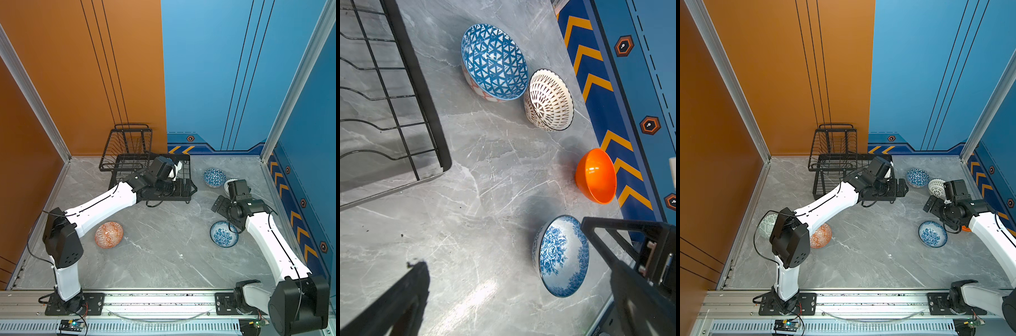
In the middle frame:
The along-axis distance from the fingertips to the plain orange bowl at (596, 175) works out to 33 cm.
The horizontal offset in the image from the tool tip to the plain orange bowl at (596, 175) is 18 cm to the right.
